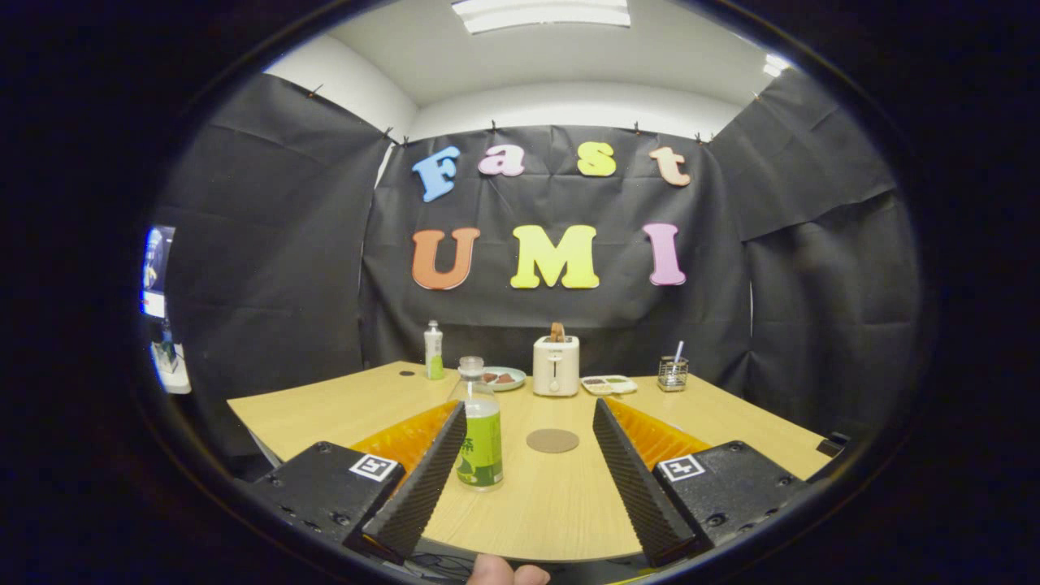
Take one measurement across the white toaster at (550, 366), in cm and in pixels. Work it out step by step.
Actual span ≈ 12.0 cm
Edge pixels: (533, 366), (578, 366)
Apparent span = 578 − 533 = 45 px
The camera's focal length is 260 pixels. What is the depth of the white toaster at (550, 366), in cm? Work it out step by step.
Depth = focal length × actual span / apparent span = 260 × 12.0 / 45 = 69.3 cm
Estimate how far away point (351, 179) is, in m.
0.957
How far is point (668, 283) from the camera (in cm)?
93.2
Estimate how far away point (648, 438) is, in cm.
9.0
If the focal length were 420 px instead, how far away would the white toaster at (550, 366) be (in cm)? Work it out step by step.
Depth = focal length × actual span / apparent span = 420 × 12.0 / 45 = 112.0 cm
